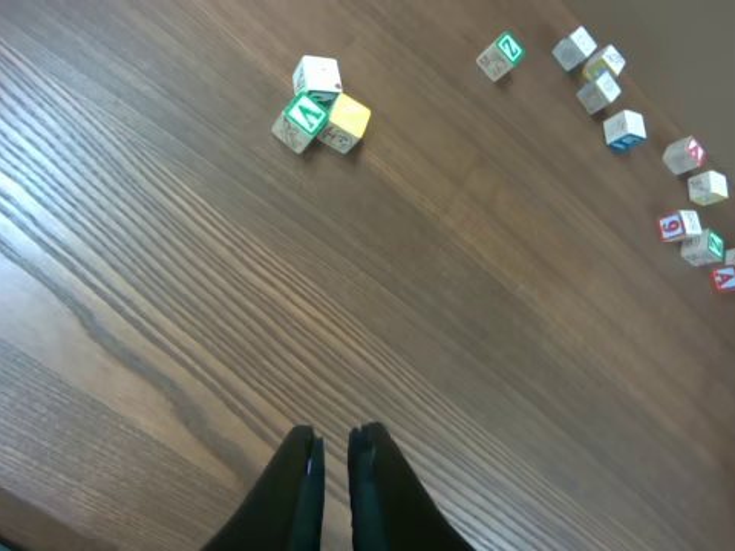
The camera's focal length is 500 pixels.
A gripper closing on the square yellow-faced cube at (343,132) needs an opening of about 3.0 centimetres.
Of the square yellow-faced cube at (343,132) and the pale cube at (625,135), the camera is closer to the square yellow-faced cube.
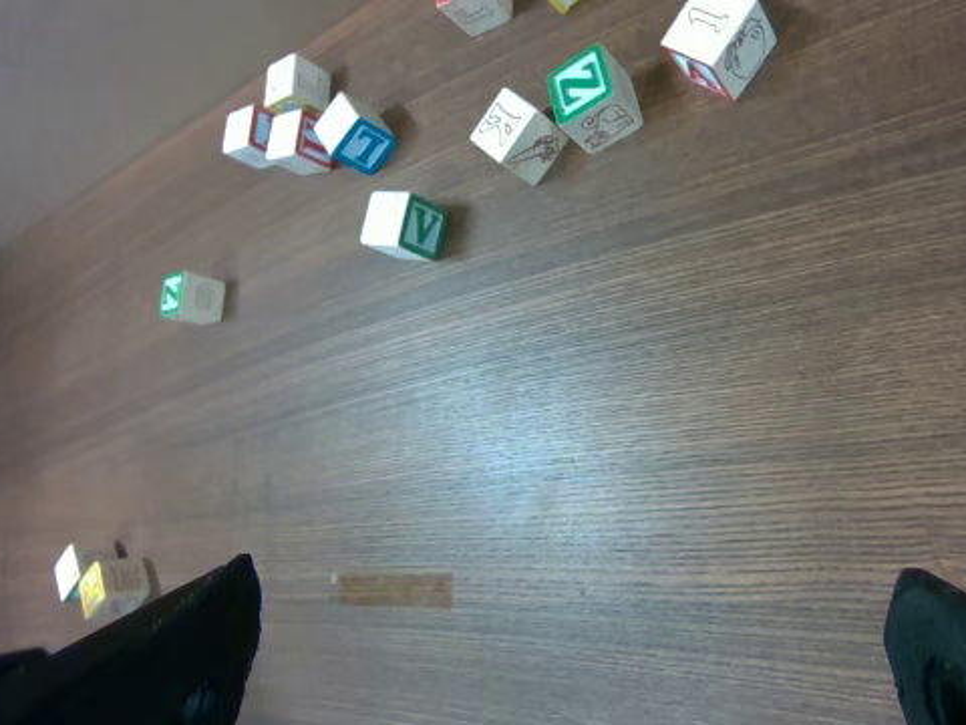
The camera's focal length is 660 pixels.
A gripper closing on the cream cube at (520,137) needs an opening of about 3.8 centimetres.
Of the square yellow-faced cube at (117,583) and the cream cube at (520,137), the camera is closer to the cream cube.
